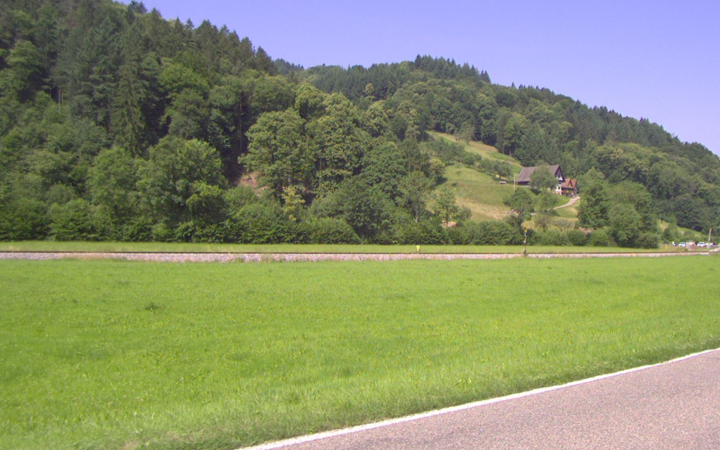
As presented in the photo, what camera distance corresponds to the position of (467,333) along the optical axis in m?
16.9

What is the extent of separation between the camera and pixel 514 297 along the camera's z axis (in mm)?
26788

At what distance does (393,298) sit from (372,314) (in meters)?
4.34

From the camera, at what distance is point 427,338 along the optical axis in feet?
51.2

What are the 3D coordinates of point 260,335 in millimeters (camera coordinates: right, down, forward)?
(-3166, 3400, 15800)

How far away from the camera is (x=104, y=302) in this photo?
67.2 feet

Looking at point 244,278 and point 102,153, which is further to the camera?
point 102,153

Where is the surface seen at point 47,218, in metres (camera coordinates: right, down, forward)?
(-49.92, -0.84, 80.42)

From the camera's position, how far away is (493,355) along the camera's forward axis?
36.3 feet

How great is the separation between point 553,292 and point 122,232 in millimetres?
71255

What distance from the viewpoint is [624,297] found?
27084 mm

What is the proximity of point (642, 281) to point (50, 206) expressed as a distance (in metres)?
82.1

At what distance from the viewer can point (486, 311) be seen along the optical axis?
22078 mm

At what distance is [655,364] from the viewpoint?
22.8ft

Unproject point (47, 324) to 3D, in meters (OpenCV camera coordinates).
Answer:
(-10.35, 3.18, 16.46)

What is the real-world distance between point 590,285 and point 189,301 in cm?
2471

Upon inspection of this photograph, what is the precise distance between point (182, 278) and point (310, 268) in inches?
406

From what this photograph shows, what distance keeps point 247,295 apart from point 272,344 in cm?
958

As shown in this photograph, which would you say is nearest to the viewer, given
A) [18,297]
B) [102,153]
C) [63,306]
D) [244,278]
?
[63,306]

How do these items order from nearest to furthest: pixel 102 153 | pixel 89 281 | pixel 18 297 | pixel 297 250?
pixel 18 297
pixel 89 281
pixel 297 250
pixel 102 153

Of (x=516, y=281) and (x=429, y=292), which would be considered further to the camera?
(x=516, y=281)

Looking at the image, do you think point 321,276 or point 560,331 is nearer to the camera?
point 560,331

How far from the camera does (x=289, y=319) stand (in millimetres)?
18742
